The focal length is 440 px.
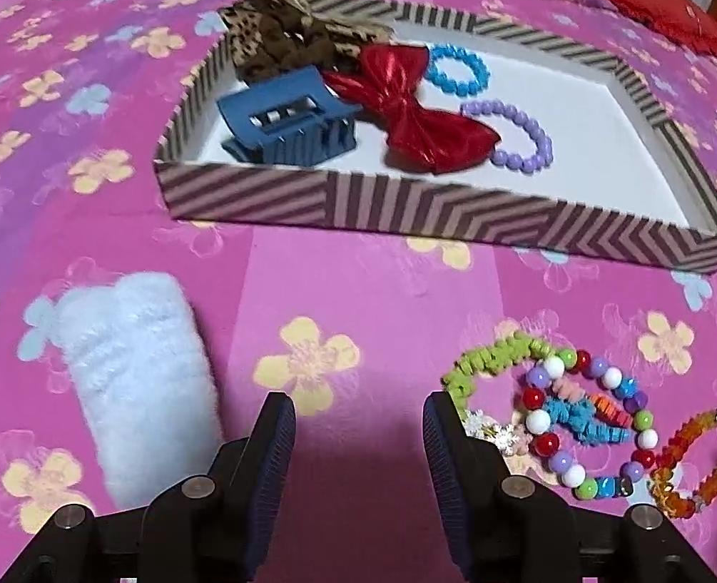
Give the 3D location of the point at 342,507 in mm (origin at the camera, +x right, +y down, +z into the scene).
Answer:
(-6, 76, 142)

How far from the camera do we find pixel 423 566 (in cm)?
13.2

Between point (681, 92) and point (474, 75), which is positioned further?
point (681, 92)

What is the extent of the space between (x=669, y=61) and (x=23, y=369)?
30.65 inches

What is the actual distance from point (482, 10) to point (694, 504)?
1.650 feet

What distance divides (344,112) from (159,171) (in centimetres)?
9.8

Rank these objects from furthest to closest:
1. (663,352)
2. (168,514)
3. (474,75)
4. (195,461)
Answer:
(474,75)
(663,352)
(195,461)
(168,514)

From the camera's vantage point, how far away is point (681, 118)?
0.35 metres

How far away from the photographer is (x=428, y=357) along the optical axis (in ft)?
0.58

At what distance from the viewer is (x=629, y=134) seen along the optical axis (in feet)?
0.97

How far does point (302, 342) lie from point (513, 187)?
0.15m

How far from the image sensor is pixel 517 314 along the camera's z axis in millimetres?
192

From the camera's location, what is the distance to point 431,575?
5.10 inches

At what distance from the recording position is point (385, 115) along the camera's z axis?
0.790 feet

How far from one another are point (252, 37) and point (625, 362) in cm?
29.6

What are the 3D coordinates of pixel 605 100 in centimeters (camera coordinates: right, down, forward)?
(22.2, -17.3, 32.4)

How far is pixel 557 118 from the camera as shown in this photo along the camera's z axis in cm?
28.8

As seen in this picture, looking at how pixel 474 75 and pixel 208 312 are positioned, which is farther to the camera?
pixel 474 75

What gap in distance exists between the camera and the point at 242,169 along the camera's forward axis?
173 millimetres

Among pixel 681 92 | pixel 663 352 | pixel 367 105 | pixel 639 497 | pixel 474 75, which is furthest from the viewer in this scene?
pixel 681 92

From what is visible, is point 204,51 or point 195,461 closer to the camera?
point 195,461

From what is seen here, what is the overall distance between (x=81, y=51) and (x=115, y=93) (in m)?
0.13

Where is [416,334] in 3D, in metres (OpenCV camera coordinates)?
(0.024, 0.018, 0.183)
